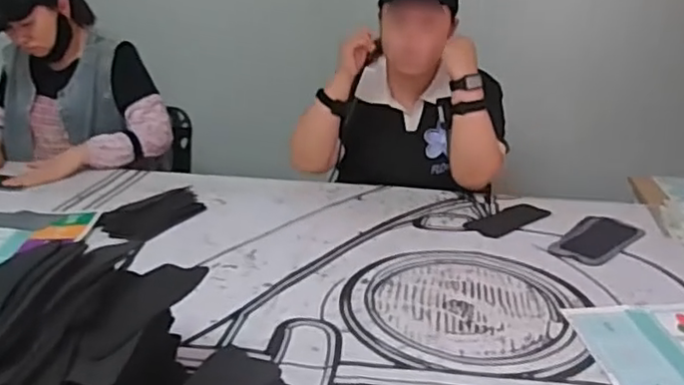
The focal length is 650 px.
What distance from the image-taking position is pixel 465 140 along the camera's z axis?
4.703 feet

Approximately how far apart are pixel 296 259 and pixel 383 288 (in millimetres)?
182

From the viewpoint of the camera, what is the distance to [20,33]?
167.8 cm

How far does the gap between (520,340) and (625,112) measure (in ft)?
5.88

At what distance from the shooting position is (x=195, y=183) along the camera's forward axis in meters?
1.51

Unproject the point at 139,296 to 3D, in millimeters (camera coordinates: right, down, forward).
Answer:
(-215, 110, 684)

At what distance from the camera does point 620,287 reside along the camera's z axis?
41.66 inches

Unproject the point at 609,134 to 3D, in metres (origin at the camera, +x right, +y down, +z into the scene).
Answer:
(1.031, -0.225, 2.489)

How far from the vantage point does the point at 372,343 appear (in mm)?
903

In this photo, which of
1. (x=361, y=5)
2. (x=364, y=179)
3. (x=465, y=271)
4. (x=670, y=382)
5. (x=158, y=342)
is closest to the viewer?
(x=158, y=342)

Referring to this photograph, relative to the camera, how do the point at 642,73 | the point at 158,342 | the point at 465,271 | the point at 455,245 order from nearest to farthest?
the point at 158,342 → the point at 465,271 → the point at 455,245 → the point at 642,73

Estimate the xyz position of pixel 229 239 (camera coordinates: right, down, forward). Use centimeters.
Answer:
(-21.4, 9.0, 123.3)

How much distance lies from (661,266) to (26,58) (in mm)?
1676

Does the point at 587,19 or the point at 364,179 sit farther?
the point at 587,19

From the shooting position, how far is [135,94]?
5.811 feet

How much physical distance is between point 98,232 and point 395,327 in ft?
2.12

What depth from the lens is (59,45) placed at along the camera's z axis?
1759 mm

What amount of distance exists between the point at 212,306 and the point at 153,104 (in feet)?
3.08

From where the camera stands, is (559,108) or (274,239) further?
(559,108)

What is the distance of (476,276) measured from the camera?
1.09 meters

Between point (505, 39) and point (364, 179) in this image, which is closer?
point (364, 179)

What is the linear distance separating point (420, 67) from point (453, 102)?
18.4 centimetres

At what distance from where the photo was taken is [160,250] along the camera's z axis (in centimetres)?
115.5
